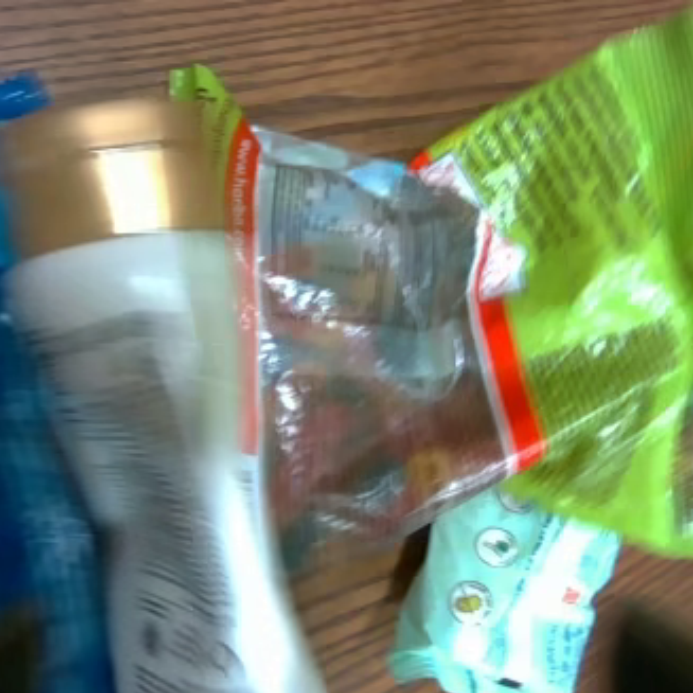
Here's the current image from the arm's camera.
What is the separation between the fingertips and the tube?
about 7.9 cm
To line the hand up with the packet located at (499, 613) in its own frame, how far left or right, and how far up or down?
right 5.3 cm, down 7.7 cm
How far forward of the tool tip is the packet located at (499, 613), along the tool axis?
about 8.5 cm
